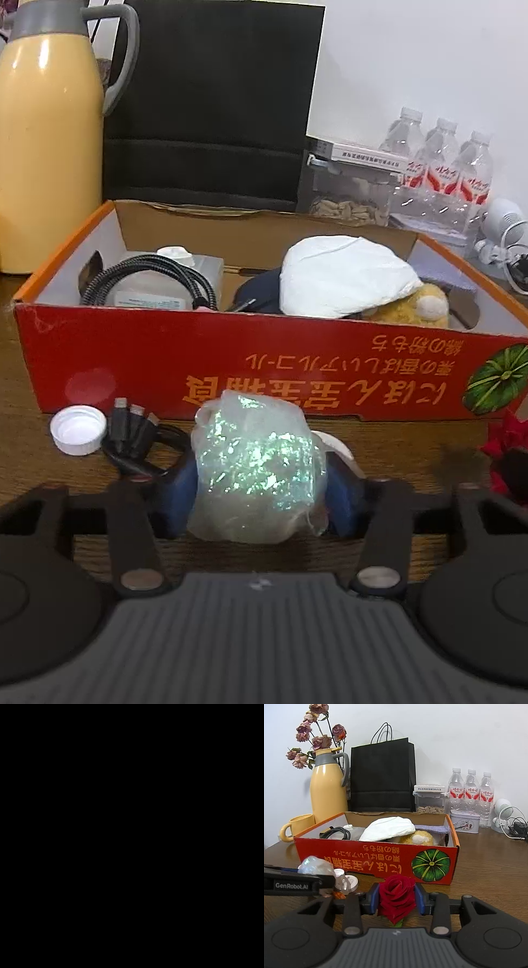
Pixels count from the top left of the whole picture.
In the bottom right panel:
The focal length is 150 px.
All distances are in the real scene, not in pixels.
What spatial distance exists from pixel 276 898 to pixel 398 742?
560 millimetres

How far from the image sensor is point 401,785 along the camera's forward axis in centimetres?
51.3

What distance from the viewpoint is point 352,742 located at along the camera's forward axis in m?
0.614

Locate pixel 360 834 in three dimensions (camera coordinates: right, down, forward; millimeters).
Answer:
(-90, -4, 377)

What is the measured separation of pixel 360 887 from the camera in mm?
230

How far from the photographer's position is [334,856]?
0.849 feet

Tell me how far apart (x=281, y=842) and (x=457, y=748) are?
77.9cm

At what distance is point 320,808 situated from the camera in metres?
0.473

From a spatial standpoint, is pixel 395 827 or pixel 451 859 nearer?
pixel 451 859

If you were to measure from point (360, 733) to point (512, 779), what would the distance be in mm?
708

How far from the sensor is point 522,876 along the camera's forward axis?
22.7 cm

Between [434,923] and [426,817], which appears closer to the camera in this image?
[434,923]

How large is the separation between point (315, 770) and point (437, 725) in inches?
19.96

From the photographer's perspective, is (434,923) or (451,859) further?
(451,859)

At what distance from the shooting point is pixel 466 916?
0.067m

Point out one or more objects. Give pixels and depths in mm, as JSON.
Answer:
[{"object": "wooden table", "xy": [498, 866], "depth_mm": 270}]

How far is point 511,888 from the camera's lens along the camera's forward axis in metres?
0.200

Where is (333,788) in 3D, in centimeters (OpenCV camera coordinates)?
(-21.2, -16.4, 46.8)
